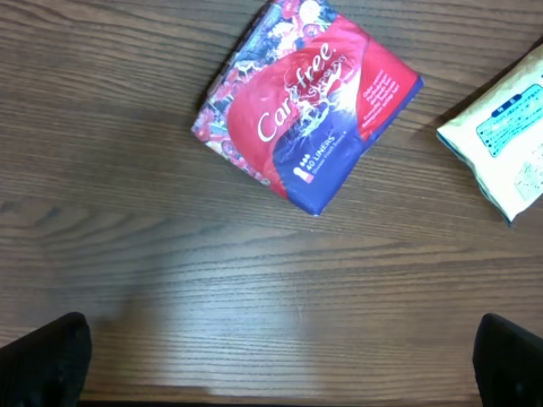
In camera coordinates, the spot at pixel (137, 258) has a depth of 337 mm.
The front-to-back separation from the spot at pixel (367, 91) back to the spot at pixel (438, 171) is 91 mm.
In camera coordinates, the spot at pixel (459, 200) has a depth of 357 mm.
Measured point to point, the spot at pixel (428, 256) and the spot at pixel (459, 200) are 63 mm apart.
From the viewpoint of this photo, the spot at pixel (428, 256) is 371 mm away.
